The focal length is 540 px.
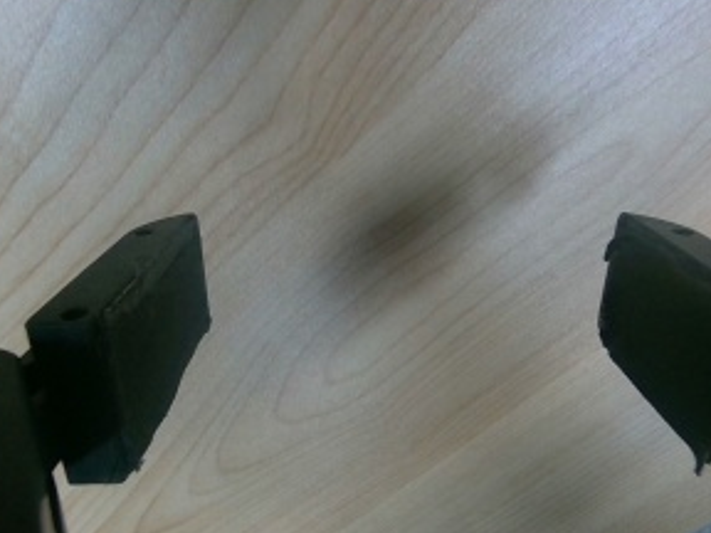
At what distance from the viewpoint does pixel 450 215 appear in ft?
0.457

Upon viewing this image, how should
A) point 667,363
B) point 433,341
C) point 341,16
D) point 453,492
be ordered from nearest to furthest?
point 667,363 < point 341,16 < point 433,341 < point 453,492

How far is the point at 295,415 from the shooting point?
168mm

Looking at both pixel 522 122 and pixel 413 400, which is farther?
pixel 413 400

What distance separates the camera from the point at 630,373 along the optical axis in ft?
0.320

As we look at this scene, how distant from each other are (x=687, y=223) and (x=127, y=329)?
0.135m

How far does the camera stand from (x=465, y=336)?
6.04 inches

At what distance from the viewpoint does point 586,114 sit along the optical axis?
0.419 feet

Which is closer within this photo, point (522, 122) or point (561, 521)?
point (522, 122)

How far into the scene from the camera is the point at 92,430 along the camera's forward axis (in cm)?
7.6

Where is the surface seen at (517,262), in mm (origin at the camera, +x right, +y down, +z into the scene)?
(44, -1, 144)

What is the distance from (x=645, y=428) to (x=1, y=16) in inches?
8.18

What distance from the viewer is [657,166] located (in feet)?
0.432

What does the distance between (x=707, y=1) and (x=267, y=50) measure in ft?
0.330

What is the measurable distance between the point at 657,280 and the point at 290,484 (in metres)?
0.136

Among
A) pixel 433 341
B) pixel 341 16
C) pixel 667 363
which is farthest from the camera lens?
pixel 433 341

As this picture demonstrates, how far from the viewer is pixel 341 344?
156 mm

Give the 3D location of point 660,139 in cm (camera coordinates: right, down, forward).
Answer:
(7.5, -3.1, 12.9)

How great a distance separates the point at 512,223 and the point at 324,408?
79 millimetres

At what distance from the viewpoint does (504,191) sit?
0.136 m

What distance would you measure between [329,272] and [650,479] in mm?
125

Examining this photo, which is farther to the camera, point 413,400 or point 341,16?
point 413,400

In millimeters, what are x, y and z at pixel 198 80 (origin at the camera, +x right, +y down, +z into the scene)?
(-38, -45, 130)
